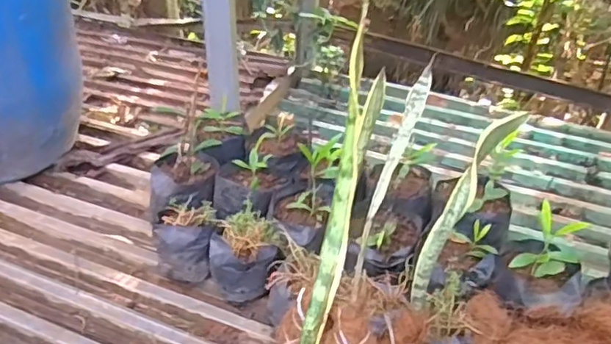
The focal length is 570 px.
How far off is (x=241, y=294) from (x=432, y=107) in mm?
1016

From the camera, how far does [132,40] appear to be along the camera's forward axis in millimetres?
2164

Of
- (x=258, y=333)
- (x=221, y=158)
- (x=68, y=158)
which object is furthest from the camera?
(x=68, y=158)

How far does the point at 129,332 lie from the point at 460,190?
63.8cm

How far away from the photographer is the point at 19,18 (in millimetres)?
1305

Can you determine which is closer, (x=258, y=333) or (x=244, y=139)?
(x=258, y=333)

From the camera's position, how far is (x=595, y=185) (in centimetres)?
145.7

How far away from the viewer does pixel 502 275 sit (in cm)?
101.3

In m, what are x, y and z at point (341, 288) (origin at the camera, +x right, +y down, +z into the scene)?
(0.060, 0.192, 0.949)

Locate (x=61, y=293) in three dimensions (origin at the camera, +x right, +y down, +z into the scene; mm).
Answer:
(-477, 237, 1121)

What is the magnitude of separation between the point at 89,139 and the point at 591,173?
4.411 ft

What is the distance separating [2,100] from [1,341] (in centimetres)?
58.5

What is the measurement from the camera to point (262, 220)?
1.115m

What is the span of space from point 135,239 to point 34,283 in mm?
221

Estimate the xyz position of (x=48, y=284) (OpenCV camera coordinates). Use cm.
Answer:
(-51.4, 22.4, 114.6)

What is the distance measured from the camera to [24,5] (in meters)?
1.309

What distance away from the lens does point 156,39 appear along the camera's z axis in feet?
7.099

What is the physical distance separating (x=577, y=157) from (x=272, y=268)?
94.8cm

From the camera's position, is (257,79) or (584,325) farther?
(257,79)

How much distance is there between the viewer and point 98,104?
174.9 cm

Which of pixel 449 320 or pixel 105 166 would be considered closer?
pixel 449 320

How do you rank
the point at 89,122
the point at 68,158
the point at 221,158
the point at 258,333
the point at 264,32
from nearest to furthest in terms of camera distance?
1. the point at 258,333
2. the point at 221,158
3. the point at 68,158
4. the point at 89,122
5. the point at 264,32

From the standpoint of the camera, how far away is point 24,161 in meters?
1.422
